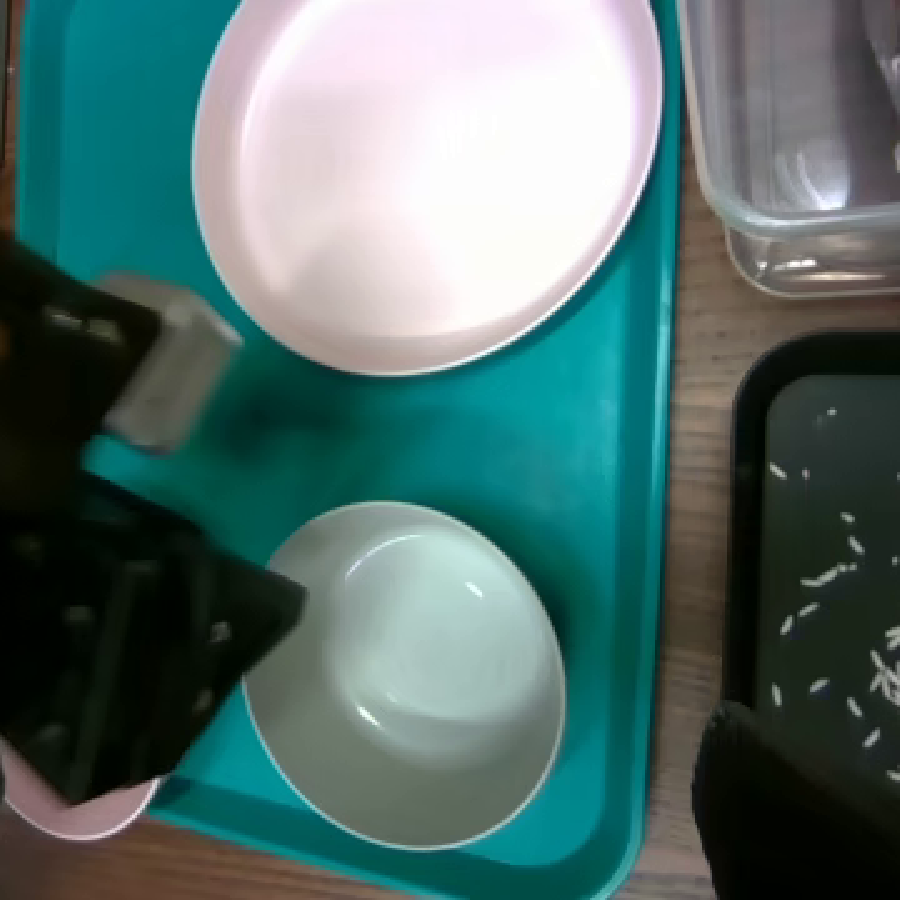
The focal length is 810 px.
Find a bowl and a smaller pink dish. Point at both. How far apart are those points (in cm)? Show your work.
Bowl: at (408, 691), depth ≈ 32.1 cm
Smaller pink dish: at (91, 828), depth ≈ 35.1 cm
Difference across the image ≈ 15.2 cm
Depth difference = 35.1 − 32.1 = 3.0 cm
Straight-line distance = √(difference across the image² + depth difference²) = √(15.2² + 3.0²) = 15.5 cm
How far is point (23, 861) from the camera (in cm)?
42.7
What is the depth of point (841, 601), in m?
0.260
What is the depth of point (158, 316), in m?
0.208
